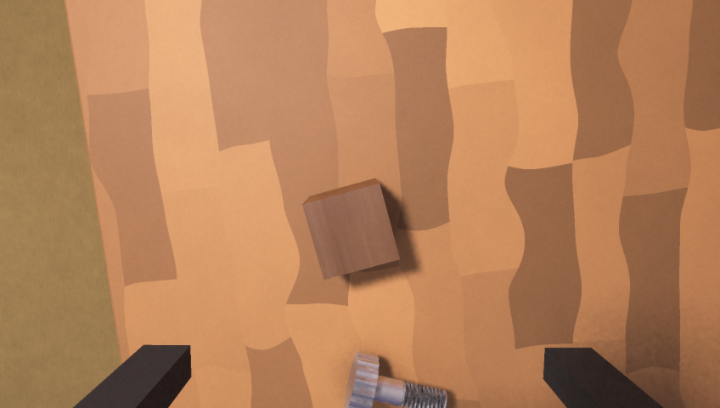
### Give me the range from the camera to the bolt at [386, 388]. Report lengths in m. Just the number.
0.289

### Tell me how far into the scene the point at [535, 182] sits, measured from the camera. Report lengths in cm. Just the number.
30.1

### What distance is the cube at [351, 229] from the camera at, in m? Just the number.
0.258

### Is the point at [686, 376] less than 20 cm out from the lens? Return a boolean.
false

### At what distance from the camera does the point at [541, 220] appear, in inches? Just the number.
12.0

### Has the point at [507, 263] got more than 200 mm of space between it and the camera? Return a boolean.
true

